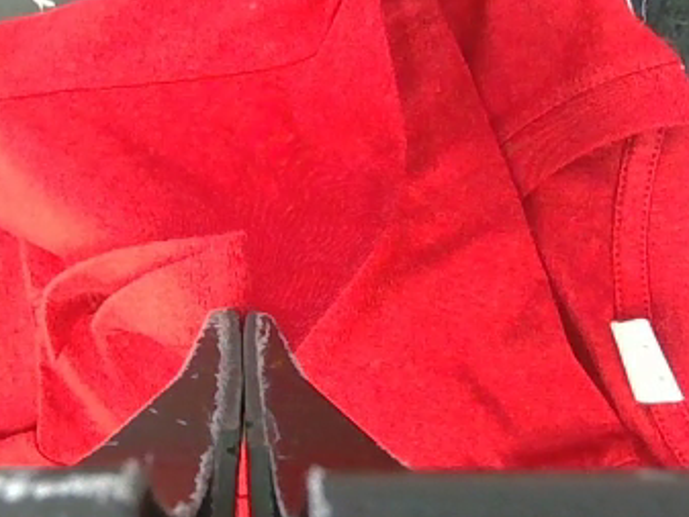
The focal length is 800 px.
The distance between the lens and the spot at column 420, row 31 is 277 mm.
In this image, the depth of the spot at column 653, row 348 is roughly 265 mm.
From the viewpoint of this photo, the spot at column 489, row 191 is 275 mm away.
